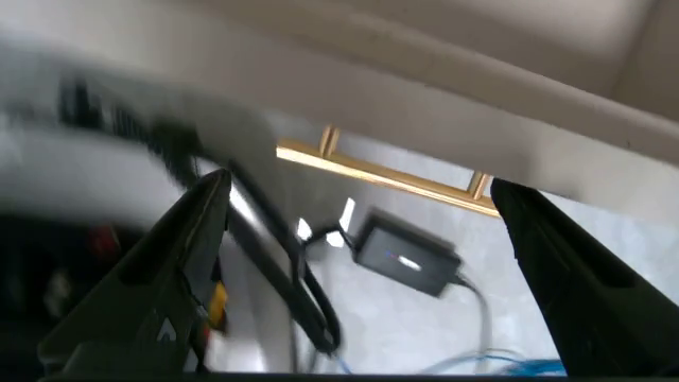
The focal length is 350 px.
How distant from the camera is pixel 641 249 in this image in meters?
0.752

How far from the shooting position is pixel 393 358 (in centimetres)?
84.0

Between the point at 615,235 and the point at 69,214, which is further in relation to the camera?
the point at 615,235

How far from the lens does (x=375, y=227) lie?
0.684 meters

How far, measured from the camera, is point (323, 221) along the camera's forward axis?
2.310 ft

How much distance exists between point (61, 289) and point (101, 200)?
14.7 centimetres

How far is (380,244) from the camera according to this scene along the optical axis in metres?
0.686

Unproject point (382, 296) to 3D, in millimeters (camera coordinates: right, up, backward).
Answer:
(98, -240, -775)

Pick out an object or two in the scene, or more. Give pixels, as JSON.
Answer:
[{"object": "gold handle", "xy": [387, 174]}]

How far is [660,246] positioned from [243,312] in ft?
2.877

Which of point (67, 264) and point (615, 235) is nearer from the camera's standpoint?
point (67, 264)

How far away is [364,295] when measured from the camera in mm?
771

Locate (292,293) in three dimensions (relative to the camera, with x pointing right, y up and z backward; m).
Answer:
(-0.061, -0.138, -0.458)

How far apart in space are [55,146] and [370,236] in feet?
1.642

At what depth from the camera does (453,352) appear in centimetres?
84.3

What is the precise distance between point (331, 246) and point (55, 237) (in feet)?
1.487

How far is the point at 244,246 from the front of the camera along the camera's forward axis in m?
0.418

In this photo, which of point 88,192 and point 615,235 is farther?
point 615,235
